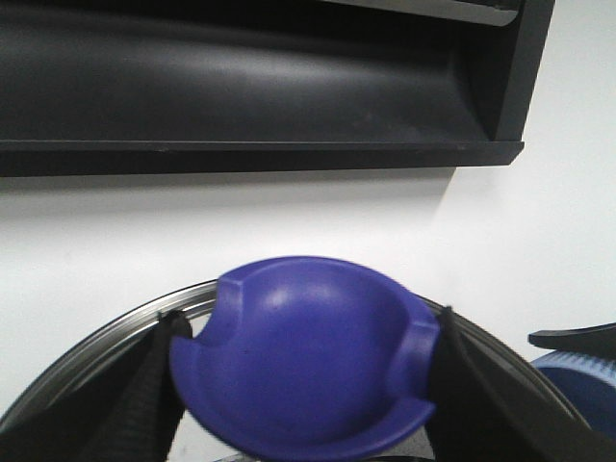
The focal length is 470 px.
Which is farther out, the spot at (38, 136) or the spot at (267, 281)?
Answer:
the spot at (38, 136)
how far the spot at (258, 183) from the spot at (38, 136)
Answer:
roughly 17.9 centimeters
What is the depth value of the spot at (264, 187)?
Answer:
Estimated at 42.4 centimeters.
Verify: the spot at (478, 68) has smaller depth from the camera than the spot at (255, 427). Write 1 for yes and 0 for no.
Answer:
0
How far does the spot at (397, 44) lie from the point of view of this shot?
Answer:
41.9 centimeters, roughly.
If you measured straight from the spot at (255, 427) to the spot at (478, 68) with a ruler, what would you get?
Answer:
They're about 42.0 centimeters apart.
